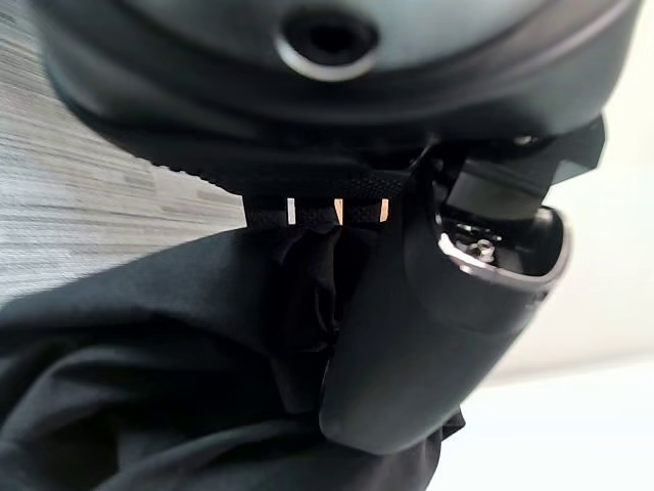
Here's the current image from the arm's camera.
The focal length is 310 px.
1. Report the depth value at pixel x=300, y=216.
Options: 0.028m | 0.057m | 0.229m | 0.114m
0.114m
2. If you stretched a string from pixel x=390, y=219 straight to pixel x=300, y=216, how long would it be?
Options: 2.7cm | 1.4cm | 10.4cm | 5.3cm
5.3cm
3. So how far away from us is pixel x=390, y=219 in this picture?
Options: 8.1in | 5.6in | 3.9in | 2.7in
2.7in
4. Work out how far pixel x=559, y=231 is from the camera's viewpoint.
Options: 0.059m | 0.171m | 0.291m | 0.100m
0.059m
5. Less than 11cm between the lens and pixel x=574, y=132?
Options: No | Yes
Yes
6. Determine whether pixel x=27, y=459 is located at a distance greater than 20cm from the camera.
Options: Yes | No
No
